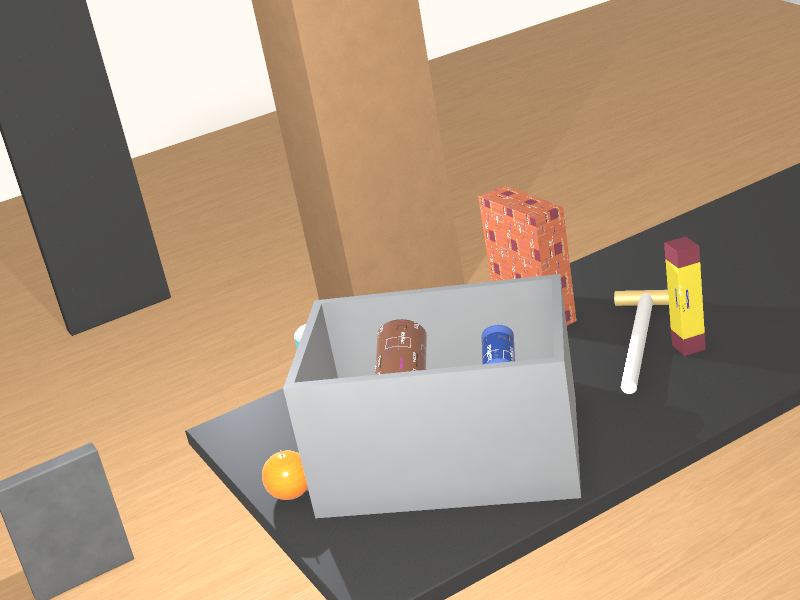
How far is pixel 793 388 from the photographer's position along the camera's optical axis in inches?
70.14

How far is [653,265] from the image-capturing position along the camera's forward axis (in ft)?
7.30

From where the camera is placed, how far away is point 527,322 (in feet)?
5.88

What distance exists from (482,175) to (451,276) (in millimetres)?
1079

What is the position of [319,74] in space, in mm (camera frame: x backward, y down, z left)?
(-3529, -676, 241)

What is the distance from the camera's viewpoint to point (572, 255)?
413.9cm

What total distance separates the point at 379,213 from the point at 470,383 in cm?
226.4

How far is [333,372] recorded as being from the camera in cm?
184.5

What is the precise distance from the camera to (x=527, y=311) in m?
1.78

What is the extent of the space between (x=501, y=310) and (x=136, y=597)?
150.4 centimetres

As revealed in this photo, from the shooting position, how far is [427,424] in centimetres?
160.1

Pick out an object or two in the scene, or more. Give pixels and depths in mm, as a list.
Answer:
- hammer (638, 330): 1966 mm

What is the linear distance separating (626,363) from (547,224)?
27.2 cm

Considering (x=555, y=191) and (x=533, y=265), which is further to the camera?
(x=555, y=191)

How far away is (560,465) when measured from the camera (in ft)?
5.28

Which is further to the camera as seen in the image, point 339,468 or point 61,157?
point 61,157

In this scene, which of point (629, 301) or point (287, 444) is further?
point (629, 301)

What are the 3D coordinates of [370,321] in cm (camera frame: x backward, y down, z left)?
(-182.0, 3.3, 4.6)
